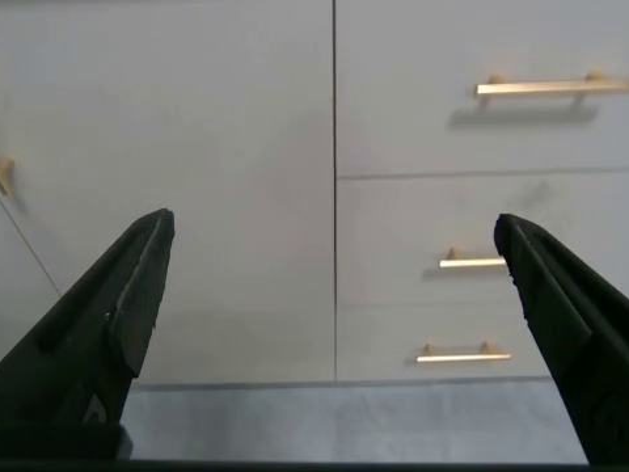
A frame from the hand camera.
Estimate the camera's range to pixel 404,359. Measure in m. 0.701 meters
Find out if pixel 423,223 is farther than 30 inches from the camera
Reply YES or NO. NO
